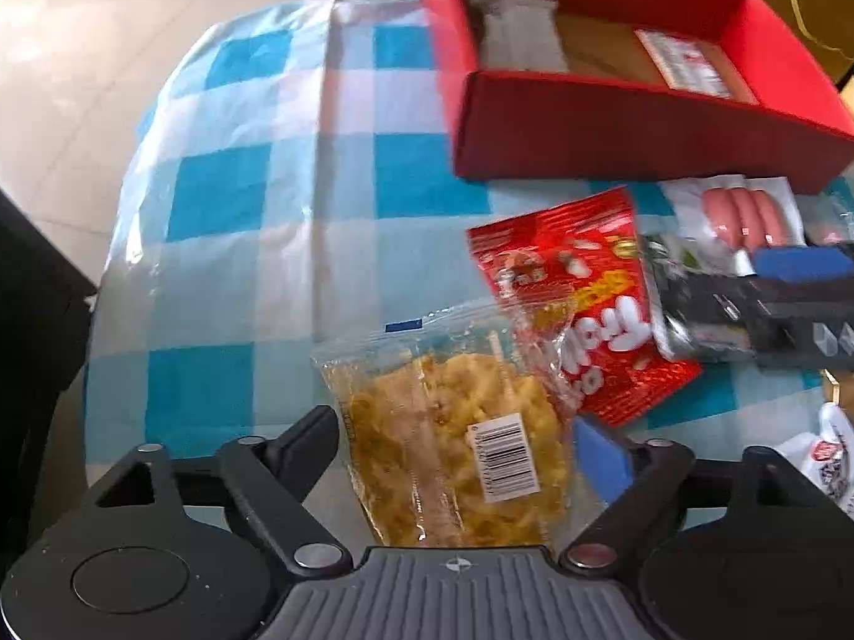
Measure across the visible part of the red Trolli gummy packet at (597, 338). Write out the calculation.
Real size ≈ 10.0 cm
Edges: (543, 210), (631, 419)
Apparent size = √((631 - 543)² + (419 - 210)²) = 227 px
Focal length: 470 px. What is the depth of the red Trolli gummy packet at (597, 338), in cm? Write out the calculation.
Distance = focal length × real size / apparent size = 470 × 10.0 / 227 = 20.7 cm
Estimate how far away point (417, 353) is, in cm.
14.9
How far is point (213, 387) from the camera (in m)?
0.18
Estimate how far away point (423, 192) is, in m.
0.22
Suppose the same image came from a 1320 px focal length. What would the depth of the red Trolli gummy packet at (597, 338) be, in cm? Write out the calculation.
Distance = focal length × real size / apparent size = 1320 × 10.0 / 227 = 58.1 cm
